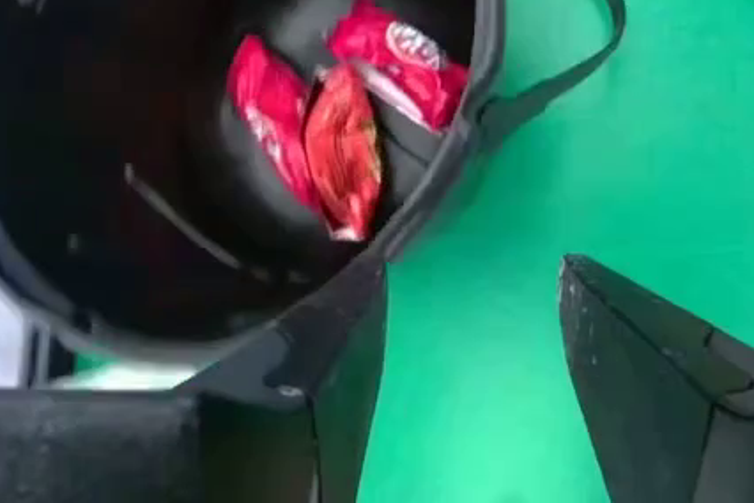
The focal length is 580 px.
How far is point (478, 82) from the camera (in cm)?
12.4
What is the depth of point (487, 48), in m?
0.123
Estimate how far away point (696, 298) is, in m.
0.228
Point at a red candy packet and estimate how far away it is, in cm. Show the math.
Location: (422, 80)
Edge pixels: (378, 96), (421, 32)
Size in pixels = sqrt((421 - 378)**2 + (96 - 32)**2) = 77 px
True size ~ 3.3 cm
Distance = focal length * true size / size in pixels = 580 * 3.3 / 77 = 24.9 cm
